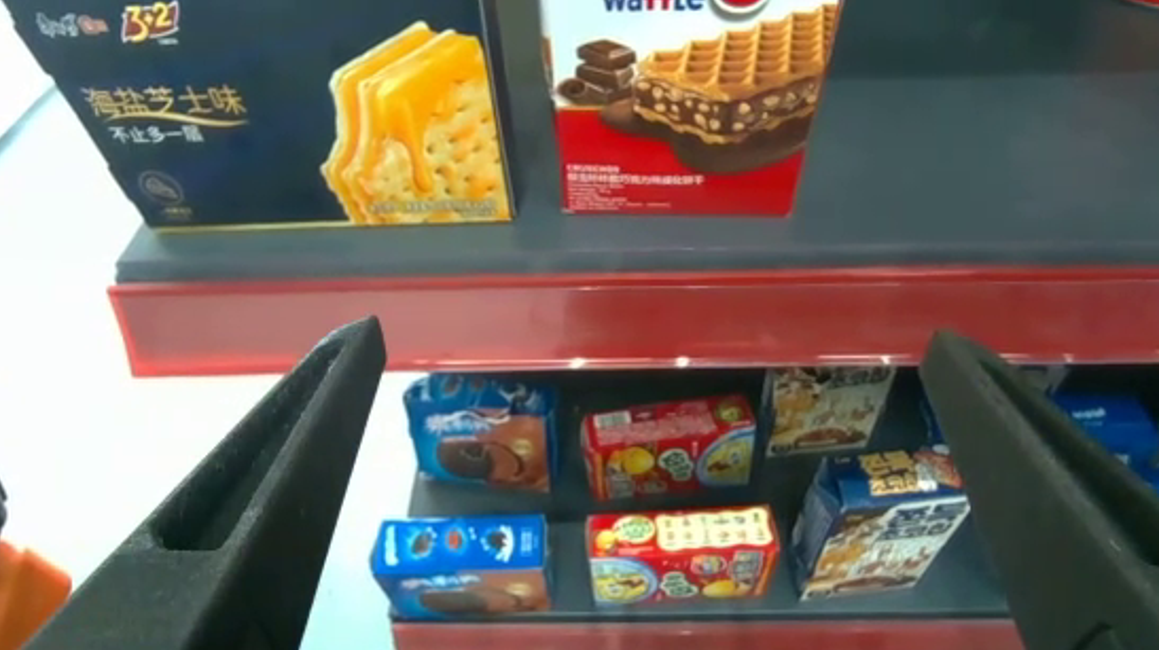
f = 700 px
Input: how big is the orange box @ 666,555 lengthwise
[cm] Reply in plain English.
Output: The real-world length of the orange box @ 666,555 comes to approximately 14.2 centimetres.
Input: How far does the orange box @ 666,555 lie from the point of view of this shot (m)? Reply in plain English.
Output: The orange box @ 666,555 appears at a camera distance of 0.521 metres.
